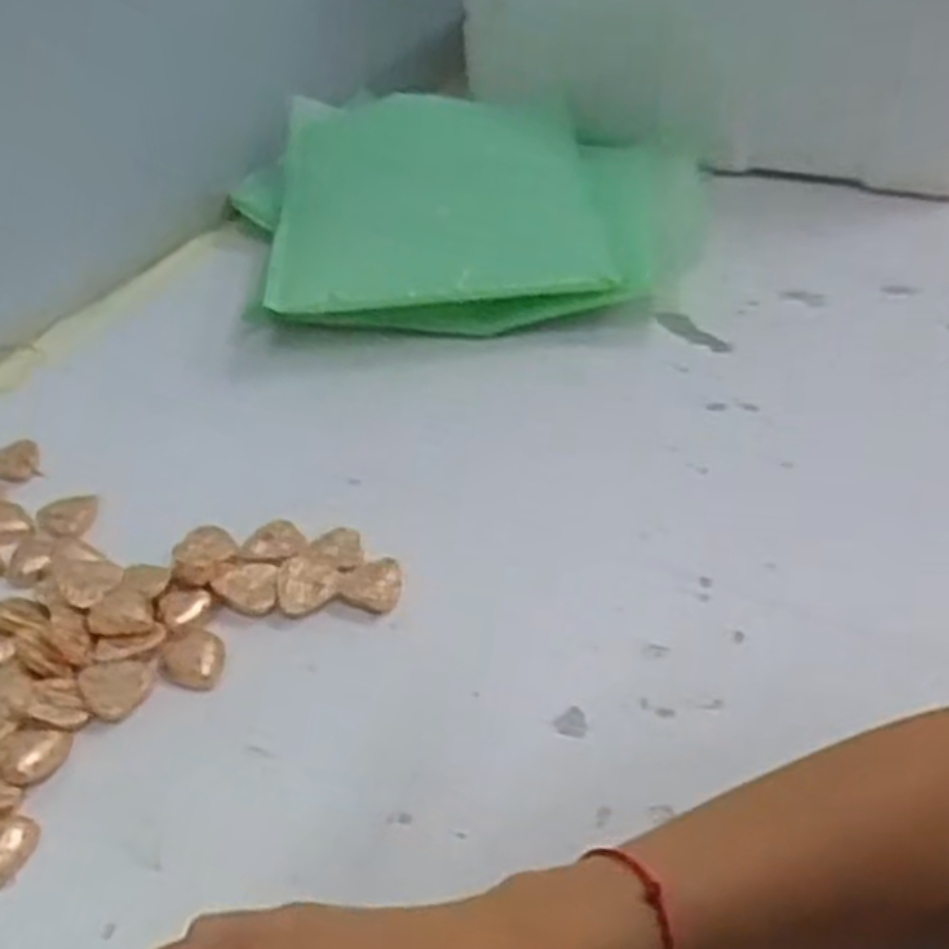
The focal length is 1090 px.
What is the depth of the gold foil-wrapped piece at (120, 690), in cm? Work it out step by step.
Edge pixels: (75, 680), (155, 680)
Physical size ≈ 3.7 cm
Size in the image = 155 − 75 = 80 px
Depth = focal length × physical size ÷ size in the image = 1090 × 3.7 ÷ 80 = 50.4 cm
